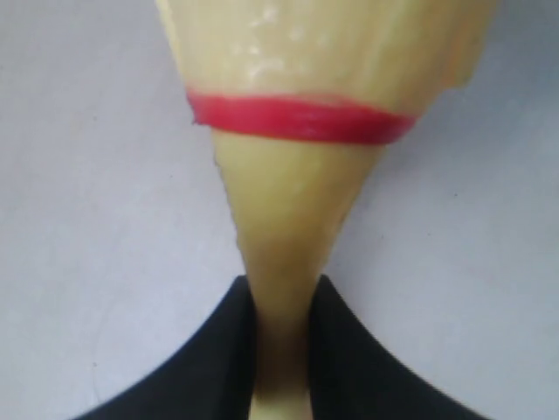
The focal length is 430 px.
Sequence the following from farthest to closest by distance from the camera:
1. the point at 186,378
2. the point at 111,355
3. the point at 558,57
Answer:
the point at 111,355
the point at 558,57
the point at 186,378

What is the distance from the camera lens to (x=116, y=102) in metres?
0.174

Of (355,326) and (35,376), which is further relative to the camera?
(35,376)

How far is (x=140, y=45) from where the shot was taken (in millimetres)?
171

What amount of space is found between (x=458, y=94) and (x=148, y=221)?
13.1 centimetres

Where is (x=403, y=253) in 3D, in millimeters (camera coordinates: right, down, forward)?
(49, 25, 169)

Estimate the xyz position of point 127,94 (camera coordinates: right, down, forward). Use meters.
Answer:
(-0.060, -0.038, 0.173)

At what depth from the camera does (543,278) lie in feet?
0.544

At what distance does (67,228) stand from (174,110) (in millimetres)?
66

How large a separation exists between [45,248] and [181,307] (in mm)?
61

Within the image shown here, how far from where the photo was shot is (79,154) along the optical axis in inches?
6.94

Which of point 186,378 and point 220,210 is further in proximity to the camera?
point 220,210

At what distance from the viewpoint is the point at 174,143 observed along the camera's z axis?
173 millimetres

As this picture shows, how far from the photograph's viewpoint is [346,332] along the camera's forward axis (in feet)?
0.283

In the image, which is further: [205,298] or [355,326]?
[205,298]

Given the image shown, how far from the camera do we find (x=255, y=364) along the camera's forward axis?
0.106m

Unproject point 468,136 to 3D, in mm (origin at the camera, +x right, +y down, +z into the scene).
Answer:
(72, -20, 164)

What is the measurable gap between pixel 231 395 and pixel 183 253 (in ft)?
0.377

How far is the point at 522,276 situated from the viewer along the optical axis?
0.166 m

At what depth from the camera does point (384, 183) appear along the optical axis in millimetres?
168

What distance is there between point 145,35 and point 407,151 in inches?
4.41

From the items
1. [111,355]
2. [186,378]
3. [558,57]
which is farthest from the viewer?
[111,355]

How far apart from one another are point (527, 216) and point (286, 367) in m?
0.116
